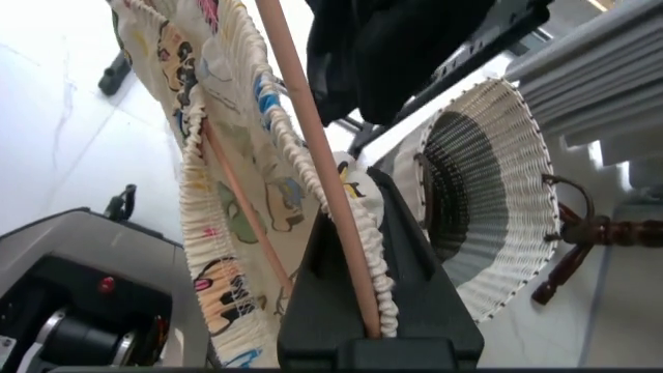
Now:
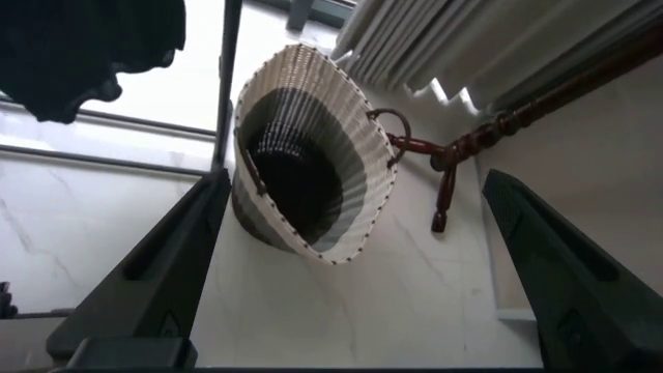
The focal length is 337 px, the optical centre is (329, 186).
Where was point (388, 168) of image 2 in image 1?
[546, 241]
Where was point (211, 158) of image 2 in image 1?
[349, 147]
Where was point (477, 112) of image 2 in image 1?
[629, 189]
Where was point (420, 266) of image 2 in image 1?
[506, 328]
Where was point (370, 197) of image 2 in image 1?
[507, 258]
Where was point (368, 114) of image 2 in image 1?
[544, 176]
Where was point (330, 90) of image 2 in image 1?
[507, 133]
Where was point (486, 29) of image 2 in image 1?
out of view
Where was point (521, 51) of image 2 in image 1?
out of view
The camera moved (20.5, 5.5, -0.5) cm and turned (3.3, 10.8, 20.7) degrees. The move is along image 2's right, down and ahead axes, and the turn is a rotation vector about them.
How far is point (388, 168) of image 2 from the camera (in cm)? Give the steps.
Match in image 1: (546, 241)
Lens distortion: small
Without the rotation = (546, 241) rotated by (-3.3, -10.8, -20.7) degrees = (475, 192)
Shift in x = 475 - 388 = 87 px
Pixels from centre = 475 - 329 = 146 px
Depth = (focal length * move right - pixels from centre * move ahead) / shift = (337 * 20.5 - 146 * (-0.5)) / 87 = (6908.5 - (-73)) / 87 = 6981.5 / 87 = 80.2 cm
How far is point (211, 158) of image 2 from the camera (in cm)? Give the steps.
Match in image 1: (349, 147)
Lens distortion: small
Without the rotation = (349, 147) rotated by (-3.3, -10.8, -20.7) degrees = (275, 173)
Shift in x = 275 - 211 = 64 px
Pixels from centre = 275 - 329 = -54 px
Depth = (focal length * move right - pixels from centre * move ahead) / shift = (337 * 20.5 - (-54) * (-0.5)) / 64 = (6908.5 - 27) / 64 = 6881.5 / 64 = 107.5 cm
